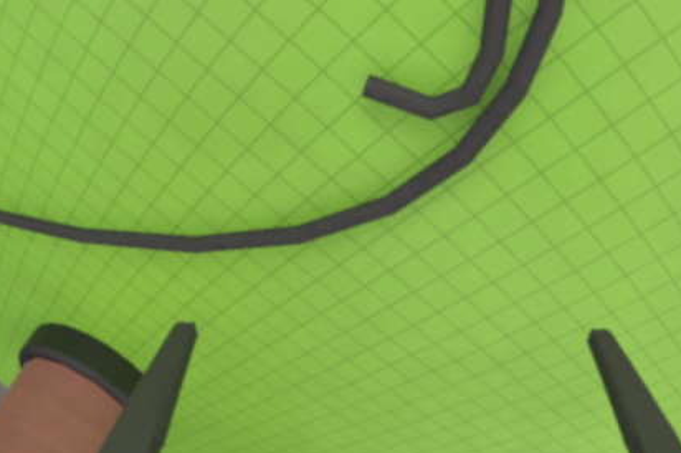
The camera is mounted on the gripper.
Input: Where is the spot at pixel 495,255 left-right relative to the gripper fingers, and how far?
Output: 3.2 centimeters to the right
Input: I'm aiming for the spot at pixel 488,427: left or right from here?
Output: right
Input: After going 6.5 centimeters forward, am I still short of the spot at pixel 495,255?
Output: no
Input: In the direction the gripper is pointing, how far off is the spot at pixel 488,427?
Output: 3.6 centimeters
